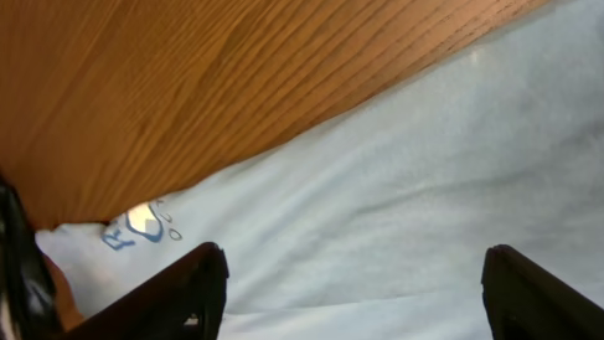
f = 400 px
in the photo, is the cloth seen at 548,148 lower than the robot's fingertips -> No.
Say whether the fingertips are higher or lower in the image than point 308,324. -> Higher.
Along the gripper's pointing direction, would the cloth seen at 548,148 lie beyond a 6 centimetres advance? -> Yes.
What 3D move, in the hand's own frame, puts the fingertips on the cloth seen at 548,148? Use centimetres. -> 10.7 to the right / 3.6 down / 12.3 forward
